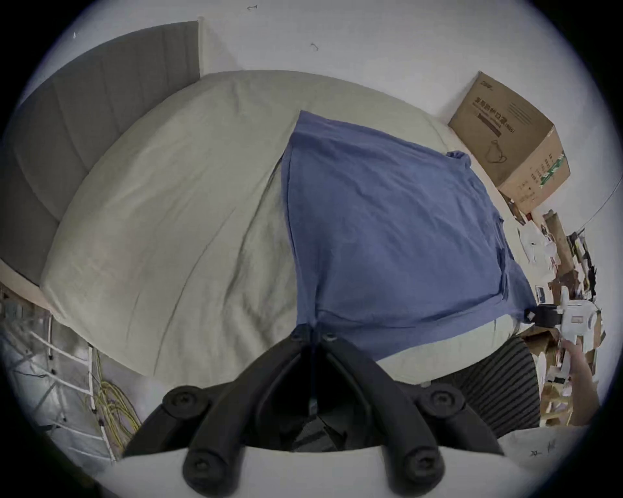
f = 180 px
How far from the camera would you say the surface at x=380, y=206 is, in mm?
263
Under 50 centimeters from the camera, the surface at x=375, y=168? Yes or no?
yes
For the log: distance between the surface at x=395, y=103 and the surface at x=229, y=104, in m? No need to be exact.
0.74
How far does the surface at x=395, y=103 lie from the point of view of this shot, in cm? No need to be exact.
64
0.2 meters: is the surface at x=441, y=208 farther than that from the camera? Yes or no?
yes
